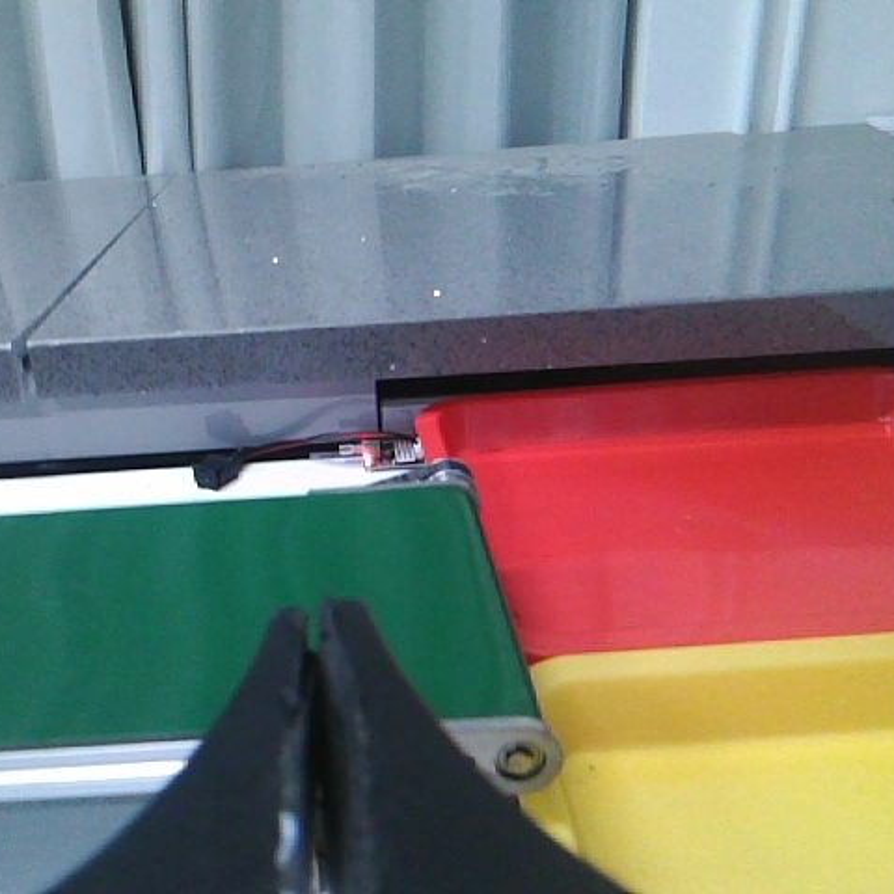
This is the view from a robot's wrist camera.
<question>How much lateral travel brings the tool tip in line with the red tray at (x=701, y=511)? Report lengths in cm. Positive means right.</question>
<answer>+21.4</answer>
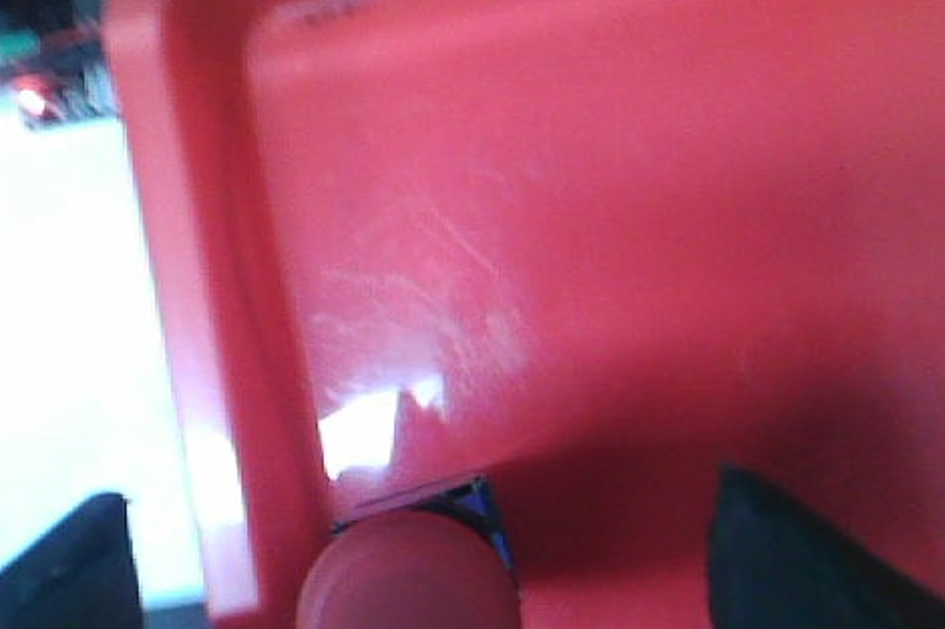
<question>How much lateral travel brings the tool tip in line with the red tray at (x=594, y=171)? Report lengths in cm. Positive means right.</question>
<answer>+4.3</answer>
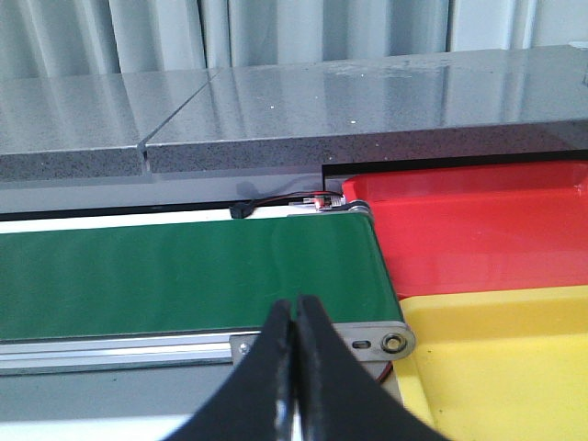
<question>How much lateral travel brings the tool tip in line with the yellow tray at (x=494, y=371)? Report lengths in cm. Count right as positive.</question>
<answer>+13.9</answer>
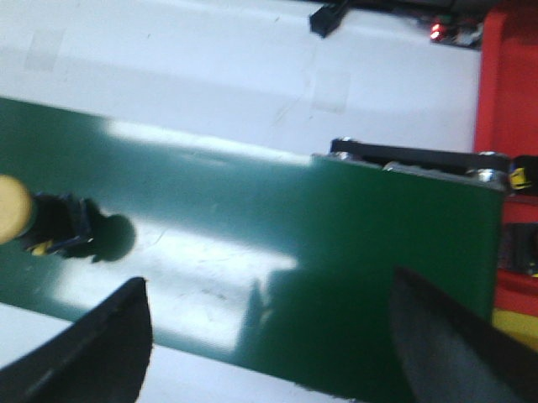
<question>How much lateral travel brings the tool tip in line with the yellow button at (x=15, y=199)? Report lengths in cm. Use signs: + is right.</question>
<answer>-13.8</answer>
